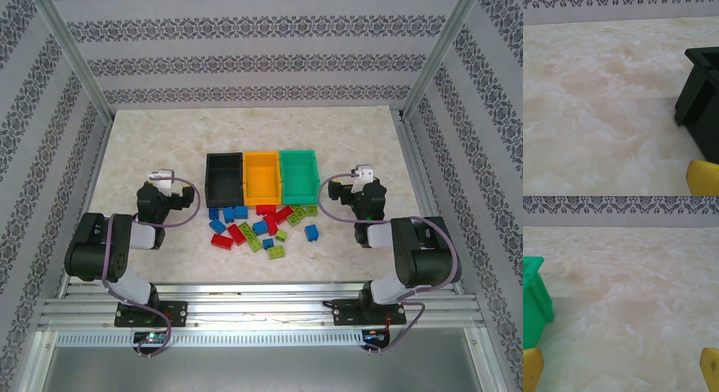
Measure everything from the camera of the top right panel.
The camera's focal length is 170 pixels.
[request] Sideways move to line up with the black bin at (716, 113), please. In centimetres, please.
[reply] Right: 9.8 cm
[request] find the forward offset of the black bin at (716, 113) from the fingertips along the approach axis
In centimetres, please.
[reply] 5.9 cm
